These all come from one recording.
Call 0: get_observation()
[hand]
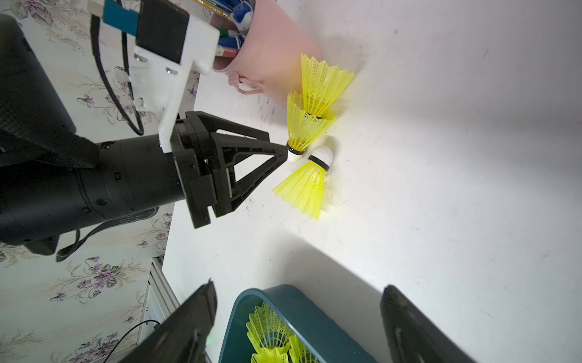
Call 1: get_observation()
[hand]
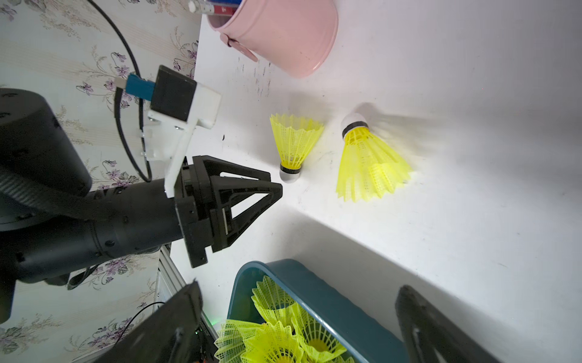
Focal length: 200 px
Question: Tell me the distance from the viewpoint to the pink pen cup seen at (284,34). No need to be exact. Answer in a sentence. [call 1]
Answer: It's roughly 8 inches from the lens.

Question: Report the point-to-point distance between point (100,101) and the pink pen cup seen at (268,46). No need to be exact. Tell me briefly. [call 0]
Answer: Around 19 inches.

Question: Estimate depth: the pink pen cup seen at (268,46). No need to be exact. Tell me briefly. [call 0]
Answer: Roughly 8 inches.

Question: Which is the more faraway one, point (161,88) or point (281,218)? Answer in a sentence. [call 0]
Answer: Point (281,218) is more distant.

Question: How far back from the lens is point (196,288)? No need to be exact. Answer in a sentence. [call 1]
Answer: I'd say 4 inches.

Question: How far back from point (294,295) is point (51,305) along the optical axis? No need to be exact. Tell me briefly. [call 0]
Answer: 9 inches.

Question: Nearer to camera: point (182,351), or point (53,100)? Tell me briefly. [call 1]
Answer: Looks like point (182,351).

